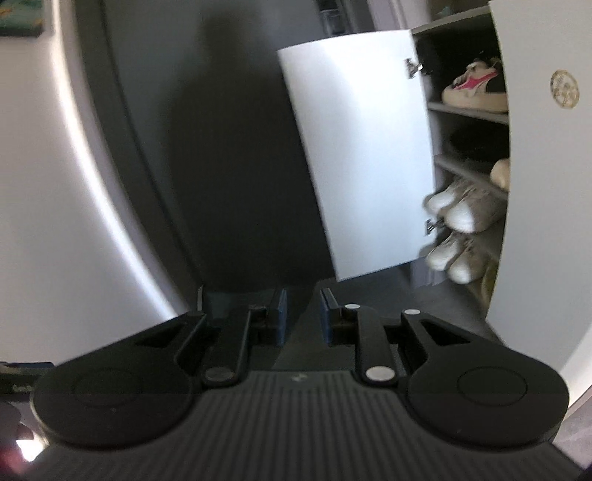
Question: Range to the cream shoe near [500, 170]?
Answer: 447 millimeters

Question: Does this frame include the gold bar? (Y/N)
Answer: N

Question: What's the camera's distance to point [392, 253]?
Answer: 897 millimeters

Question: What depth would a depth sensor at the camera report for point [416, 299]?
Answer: 991 millimeters

